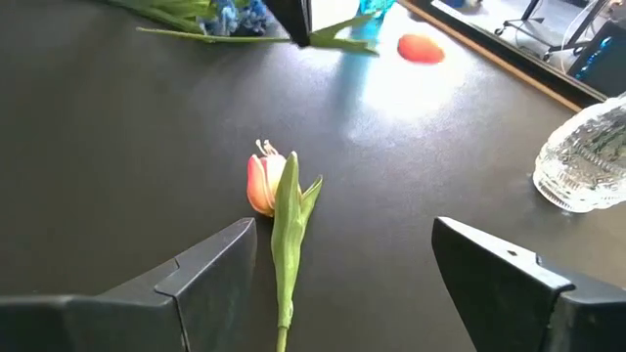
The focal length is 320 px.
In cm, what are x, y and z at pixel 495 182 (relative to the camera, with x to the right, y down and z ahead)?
(16.8, 0.6, 30.5)

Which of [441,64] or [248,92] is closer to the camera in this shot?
[248,92]

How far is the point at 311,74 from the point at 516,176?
25.1 centimetres

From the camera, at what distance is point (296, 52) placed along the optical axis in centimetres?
42.5

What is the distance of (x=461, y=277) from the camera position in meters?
0.090

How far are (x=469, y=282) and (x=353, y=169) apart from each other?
20.4cm

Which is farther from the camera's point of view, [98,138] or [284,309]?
[98,138]

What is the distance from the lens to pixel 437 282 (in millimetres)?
223

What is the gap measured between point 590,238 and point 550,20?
469.1 centimetres

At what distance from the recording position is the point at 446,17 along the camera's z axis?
0.586 meters

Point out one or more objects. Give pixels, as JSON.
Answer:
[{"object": "clear glass vase", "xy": [584, 161]}]

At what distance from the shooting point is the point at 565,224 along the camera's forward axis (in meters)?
0.281

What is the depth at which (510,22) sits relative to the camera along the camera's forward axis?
3.616m

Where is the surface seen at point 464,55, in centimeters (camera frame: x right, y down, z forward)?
(22.7, -19.1, 50.1)

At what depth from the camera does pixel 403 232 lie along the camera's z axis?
249 mm

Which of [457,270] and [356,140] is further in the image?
[356,140]

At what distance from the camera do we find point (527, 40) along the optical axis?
10.915ft

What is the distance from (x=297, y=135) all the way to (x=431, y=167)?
0.131 meters
